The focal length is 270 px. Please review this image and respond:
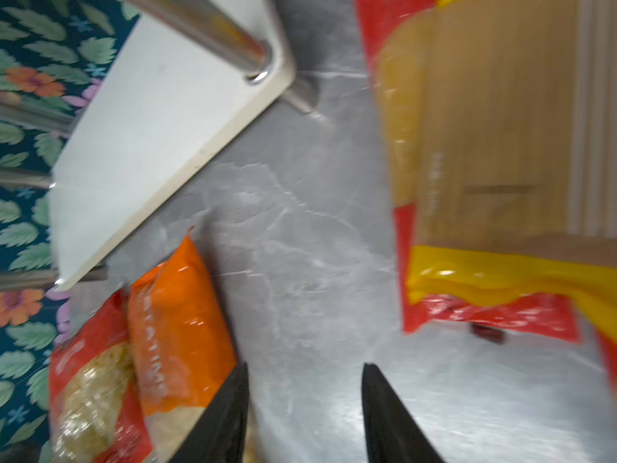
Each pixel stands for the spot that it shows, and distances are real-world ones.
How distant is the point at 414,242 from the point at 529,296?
61mm

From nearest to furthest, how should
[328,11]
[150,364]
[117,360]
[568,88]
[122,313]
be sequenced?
[568,88], [328,11], [150,364], [117,360], [122,313]

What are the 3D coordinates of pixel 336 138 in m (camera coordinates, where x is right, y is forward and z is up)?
(0.025, 0.231, 0.076)

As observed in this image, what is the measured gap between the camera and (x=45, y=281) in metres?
0.400

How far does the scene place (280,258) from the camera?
0.851 ft

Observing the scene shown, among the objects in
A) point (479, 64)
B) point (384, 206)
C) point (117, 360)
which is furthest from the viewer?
point (117, 360)

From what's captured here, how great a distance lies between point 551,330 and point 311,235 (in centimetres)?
16.3

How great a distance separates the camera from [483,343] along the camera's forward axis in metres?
0.172

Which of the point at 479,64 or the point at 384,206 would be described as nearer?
the point at 479,64

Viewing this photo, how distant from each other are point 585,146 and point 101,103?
0.479 metres

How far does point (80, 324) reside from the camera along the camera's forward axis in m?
0.526

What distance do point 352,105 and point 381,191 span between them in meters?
0.074

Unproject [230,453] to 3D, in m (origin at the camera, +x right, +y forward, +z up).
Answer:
(-0.021, 0.072, -0.055)

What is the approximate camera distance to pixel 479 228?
0.131 m

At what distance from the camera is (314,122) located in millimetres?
244

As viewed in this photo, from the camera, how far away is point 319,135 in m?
0.240

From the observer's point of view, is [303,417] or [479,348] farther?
[303,417]

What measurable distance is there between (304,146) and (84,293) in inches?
21.46

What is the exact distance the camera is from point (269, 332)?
0.264 meters

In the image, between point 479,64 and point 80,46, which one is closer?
point 479,64

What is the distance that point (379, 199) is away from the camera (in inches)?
8.22

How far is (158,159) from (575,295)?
0.316m

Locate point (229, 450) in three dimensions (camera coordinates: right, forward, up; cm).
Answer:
(-2.1, 7.1, -5.3)
